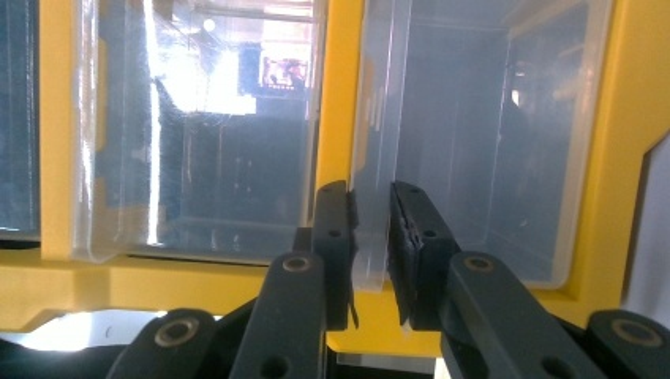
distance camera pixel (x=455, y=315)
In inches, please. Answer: 2.9
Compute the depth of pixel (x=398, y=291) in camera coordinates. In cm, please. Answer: 9.0
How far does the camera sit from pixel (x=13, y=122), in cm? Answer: 12.0
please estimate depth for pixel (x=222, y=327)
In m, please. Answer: 0.062
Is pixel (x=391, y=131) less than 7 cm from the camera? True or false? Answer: false
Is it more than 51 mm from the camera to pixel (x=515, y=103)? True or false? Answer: true
